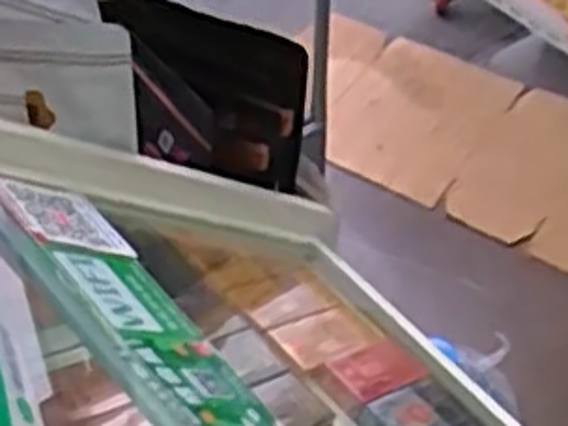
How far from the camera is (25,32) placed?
782 mm

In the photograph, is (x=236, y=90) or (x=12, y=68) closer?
(x=12, y=68)

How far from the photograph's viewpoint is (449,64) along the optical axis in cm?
198.8

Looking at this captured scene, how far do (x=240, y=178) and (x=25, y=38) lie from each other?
0.815 ft

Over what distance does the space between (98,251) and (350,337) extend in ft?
1.029

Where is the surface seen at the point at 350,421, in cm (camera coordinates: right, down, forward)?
(5.3, 16.6, 86.8)

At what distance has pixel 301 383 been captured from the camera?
34.43 inches

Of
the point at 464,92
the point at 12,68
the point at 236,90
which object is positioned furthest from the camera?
the point at 464,92

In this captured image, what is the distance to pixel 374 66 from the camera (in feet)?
6.485

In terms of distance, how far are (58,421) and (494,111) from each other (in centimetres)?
127.2

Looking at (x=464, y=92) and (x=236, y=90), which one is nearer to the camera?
(x=236, y=90)

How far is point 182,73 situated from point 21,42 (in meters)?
0.200

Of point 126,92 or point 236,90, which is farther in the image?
point 236,90

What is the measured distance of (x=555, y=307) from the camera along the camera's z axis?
1.678 m

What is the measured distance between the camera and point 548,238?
5.694 feet

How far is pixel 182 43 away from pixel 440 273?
833mm

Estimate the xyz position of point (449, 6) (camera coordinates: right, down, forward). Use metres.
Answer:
(0.303, -0.374, 2.047)

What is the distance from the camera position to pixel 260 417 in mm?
642

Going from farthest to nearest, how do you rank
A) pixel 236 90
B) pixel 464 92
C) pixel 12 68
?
pixel 464 92
pixel 236 90
pixel 12 68

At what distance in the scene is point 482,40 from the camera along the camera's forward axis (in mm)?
2083

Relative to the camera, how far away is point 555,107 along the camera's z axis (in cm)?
189.8

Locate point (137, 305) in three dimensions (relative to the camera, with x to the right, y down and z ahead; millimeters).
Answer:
(-89, 57, 673)

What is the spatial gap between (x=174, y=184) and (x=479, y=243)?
95.5 centimetres
